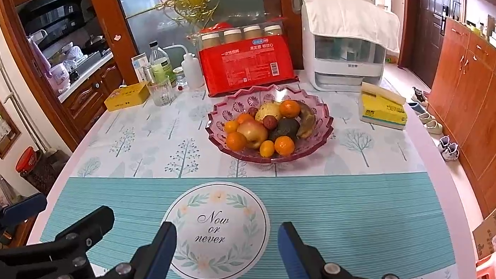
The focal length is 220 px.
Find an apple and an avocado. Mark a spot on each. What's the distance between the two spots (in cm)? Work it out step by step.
Apple: at (252, 129), depth ≈ 44.1 cm
Avocado: at (288, 127), depth ≈ 43.9 cm
Gap in the image plane ≈ 7.6 cm
Depth gap = 44.1 − 43.9 = 0.2 cm
Distance = √(gap in the image plane² + depth gap²) = √(7.6² + 0.2²) = 7.6 cm
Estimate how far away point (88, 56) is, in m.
1.434
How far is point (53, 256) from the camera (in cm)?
7.8
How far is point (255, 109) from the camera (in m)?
0.514
